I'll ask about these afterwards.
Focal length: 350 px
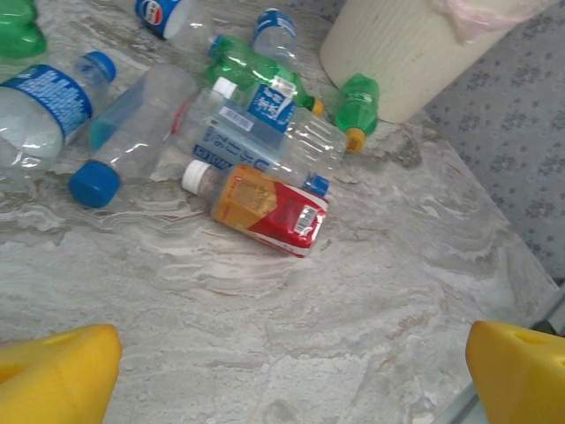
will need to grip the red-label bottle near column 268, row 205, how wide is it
0.06 m
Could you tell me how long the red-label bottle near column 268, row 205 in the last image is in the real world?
0.13 m
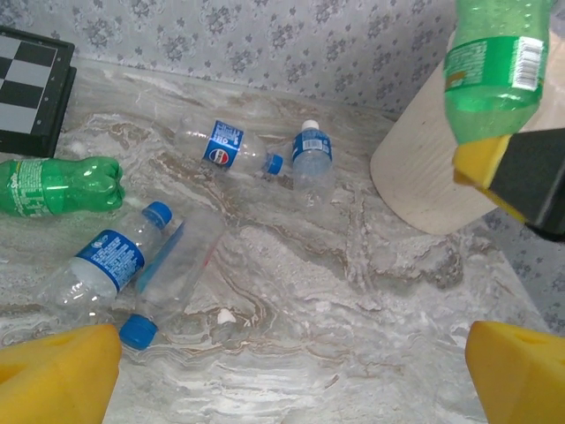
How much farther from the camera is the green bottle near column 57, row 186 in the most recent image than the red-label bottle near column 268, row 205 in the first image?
0.05 m
